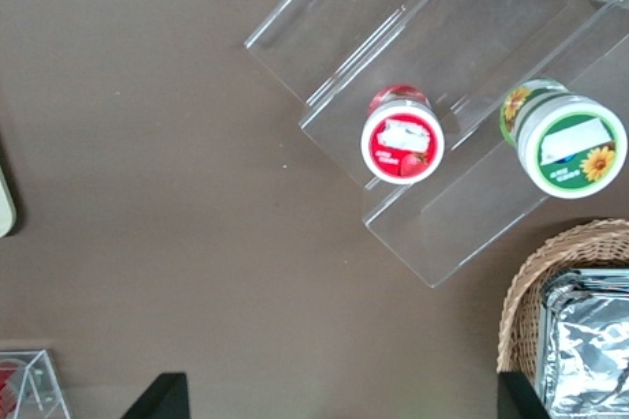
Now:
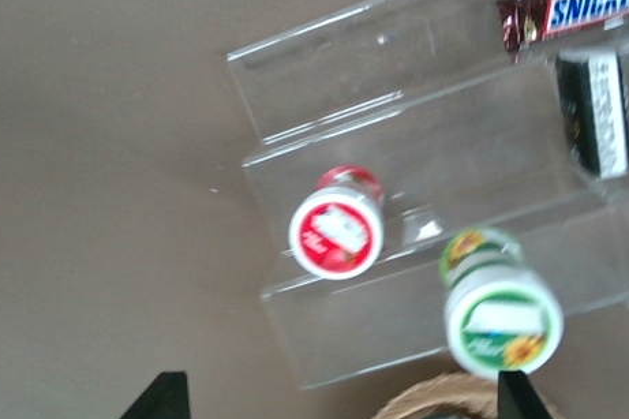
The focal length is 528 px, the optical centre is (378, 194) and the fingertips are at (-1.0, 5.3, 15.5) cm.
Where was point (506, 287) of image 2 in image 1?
[560, 113]
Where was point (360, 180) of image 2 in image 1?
[403, 93]
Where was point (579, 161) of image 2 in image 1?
out of view
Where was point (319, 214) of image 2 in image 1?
[381, 132]
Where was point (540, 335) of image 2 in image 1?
[609, 140]
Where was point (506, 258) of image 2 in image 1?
[554, 94]
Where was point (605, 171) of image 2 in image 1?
out of view
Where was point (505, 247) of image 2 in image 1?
[550, 87]
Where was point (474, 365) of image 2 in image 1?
[562, 193]
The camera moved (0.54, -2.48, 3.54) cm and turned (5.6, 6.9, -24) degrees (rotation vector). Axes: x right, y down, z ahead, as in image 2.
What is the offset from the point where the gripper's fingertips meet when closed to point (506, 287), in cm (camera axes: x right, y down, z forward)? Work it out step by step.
Same point in image 1: (560, 113)
Lens distortion: small
With the camera's turn undone = (560, 113) rotated by (-5.6, -6.9, 24) degrees = (498, 231)
Disparity in y = 231 - 287 = -56 px
Pixels from centre = 231 - 194 = 37 px
Depth = (focal length × move down - pixels from centre × move ahead) / disparity = (528 × (-2.48) - 37 × 3.54) / (-56) = (-1309.44 - 130.98) / (-56) = -1440.42 / (-56) = 25.7 cm
Right of the camera = (x - centre x) × depth / focal length = (506 - 378) × 25.7 / 528 = 6.2 cm
Down from the camera = (y - centre y) × depth / focal length = (287 - 194) × 25.7 / 528 = 4.5 cm
From the fingertips = (right, down, depth) - fingertips = (6.2, 4.5, 25.7) - (-1.0, 5.3, 15.5) = (7.2, -0.8, 10.2) cm
Between the fingers? no
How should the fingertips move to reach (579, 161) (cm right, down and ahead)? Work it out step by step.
Same point in image 1: out of view, so can't triangulate
Depth ≈ 34.4 cm
Right of the camera = (x - centre x) × depth / focal length = (579 - 378) × 34.4 / 528 = 13.1 cm
Down from the camera = (y - centre y) × depth / focal length = (161 - 194) × 34.4 / 528 = -2.1 cm
From the fingertips = (right, down, depth) - fingertips = (13.1, -2.1, 34.4) - (-1.0, 5.3, 15.5) = (14.1, -7.4, 18.9) cm
Between the fingers? no
